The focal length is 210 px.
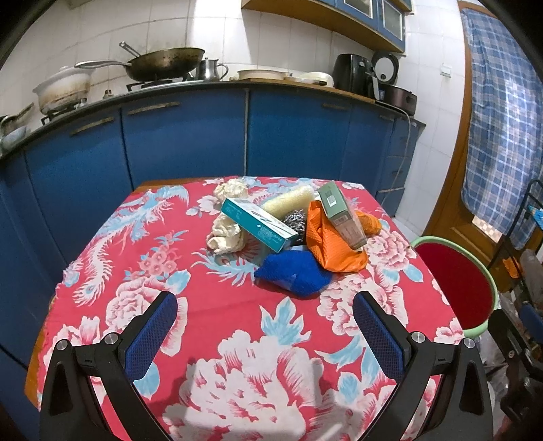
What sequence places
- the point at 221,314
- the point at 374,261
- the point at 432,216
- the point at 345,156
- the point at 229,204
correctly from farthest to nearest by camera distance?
the point at 432,216, the point at 345,156, the point at 374,261, the point at 229,204, the point at 221,314

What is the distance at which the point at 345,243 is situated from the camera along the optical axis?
0.251m

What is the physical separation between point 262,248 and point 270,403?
199 millimetres

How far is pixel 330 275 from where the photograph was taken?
0.235m

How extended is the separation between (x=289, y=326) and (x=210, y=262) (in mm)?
130

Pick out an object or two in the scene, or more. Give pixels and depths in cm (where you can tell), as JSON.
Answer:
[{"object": "pale sponge", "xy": [288, 202], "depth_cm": 29.7}, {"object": "green box", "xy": [343, 215], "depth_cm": 22.7}, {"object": "floral tablecloth", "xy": [217, 326], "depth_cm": 19.3}, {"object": "teal box", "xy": [260, 224], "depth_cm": 23.4}, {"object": "steel scourer", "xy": [295, 221], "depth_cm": 28.1}, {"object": "orange mesh bag", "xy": [328, 243]}]

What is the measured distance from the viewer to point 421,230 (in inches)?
49.66

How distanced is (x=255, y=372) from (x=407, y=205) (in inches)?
63.67

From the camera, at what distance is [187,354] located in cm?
16.4

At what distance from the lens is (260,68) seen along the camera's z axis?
0.905m

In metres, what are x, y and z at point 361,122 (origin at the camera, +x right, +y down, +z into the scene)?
(0.427, -0.499, 0.791)

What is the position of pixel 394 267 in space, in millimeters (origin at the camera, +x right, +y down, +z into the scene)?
(185, 52, 262)

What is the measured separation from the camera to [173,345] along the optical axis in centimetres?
16.9

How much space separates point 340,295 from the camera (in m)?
0.227

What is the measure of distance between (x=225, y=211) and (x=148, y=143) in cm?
44.5

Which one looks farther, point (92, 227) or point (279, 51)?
point (279, 51)

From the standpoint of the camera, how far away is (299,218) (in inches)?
11.22

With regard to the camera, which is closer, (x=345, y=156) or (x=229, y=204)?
(x=229, y=204)
